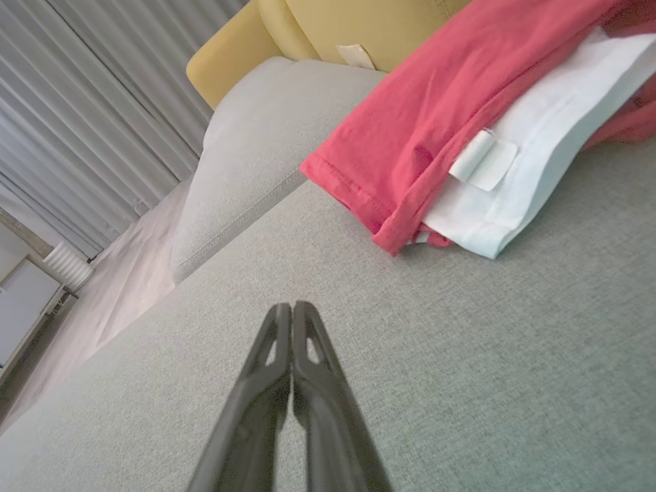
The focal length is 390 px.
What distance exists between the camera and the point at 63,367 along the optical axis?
1.870m

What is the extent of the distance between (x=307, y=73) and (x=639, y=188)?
3.509 ft

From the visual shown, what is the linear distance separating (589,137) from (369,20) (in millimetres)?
672

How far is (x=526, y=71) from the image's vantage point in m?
0.215

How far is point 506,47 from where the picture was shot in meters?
0.232

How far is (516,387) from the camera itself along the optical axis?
156 mm

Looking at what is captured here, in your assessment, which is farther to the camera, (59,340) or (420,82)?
(59,340)

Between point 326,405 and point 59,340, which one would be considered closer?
point 326,405

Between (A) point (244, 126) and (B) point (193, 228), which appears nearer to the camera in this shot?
(B) point (193, 228)

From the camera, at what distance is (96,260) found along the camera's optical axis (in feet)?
12.440

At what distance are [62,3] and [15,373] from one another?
289.6 cm

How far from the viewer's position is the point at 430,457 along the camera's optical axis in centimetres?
15.4

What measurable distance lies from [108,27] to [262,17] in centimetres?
173.3

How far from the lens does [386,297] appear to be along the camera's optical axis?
22.3cm

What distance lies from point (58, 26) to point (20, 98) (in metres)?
0.708

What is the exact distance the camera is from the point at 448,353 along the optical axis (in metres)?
0.180

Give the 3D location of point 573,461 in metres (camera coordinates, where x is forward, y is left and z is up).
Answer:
(0.132, -0.083, -0.073)

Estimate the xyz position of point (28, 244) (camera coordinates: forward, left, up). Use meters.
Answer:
(3.160, 2.627, 0.024)

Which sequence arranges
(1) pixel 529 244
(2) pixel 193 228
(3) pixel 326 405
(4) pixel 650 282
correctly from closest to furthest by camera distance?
(3) pixel 326 405, (4) pixel 650 282, (1) pixel 529 244, (2) pixel 193 228

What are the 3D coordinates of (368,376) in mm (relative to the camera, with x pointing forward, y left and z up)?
(193, -20, -66)

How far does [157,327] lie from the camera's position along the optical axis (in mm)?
386

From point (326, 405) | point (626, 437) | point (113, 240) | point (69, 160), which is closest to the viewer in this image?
point (326, 405)

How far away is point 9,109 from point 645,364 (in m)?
4.455
